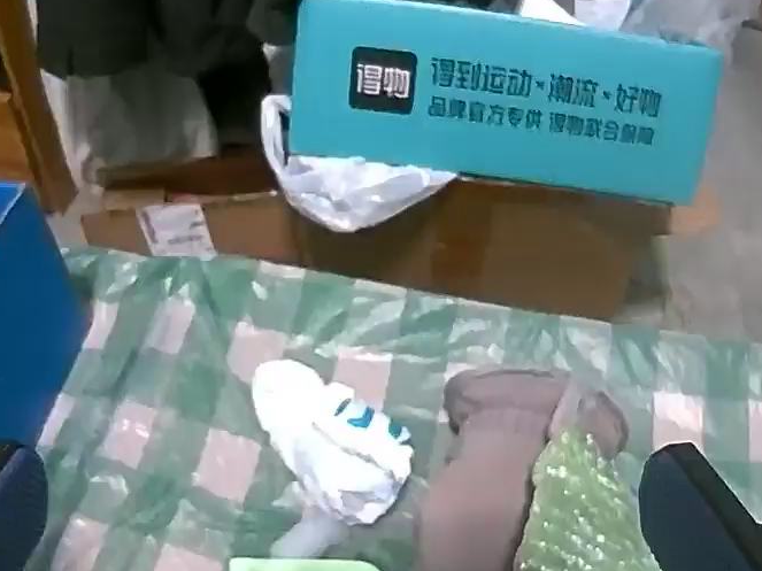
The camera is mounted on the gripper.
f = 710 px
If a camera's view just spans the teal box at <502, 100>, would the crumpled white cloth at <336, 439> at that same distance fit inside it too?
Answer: Yes.
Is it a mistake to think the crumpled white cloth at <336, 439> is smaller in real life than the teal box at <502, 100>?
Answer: No.
